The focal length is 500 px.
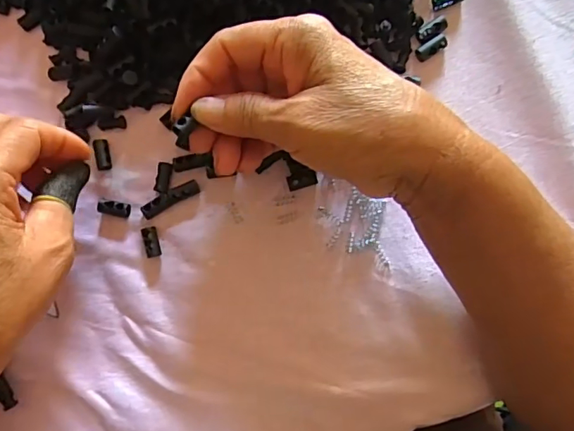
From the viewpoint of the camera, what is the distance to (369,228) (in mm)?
298

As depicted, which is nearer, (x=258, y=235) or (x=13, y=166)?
(x=13, y=166)

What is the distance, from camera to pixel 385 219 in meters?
0.30

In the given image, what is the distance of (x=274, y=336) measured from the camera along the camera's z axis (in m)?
0.29

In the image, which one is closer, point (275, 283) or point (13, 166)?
point (13, 166)

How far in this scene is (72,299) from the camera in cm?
30.4

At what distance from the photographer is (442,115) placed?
8.67 inches

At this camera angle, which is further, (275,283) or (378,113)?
(275,283)

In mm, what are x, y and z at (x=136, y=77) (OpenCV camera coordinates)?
(-90, -82, 295)

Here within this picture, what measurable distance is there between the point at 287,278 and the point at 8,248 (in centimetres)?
14.8

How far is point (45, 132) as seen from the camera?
0.830 ft

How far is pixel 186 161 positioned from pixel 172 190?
0.02 m

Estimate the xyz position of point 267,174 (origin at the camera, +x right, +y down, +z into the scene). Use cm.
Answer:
(-1.2, -2.5, 30.2)

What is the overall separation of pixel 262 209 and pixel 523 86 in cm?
17.4

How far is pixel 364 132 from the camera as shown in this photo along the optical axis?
8.42 inches

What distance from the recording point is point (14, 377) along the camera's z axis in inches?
11.84

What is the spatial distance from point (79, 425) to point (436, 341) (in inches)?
8.57

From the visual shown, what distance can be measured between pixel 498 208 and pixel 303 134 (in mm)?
93

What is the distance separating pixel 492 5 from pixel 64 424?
0.36 metres

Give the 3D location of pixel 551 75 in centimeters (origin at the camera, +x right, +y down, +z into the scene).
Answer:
(15.8, -8.3, 29.6)

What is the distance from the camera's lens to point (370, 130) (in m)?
0.21
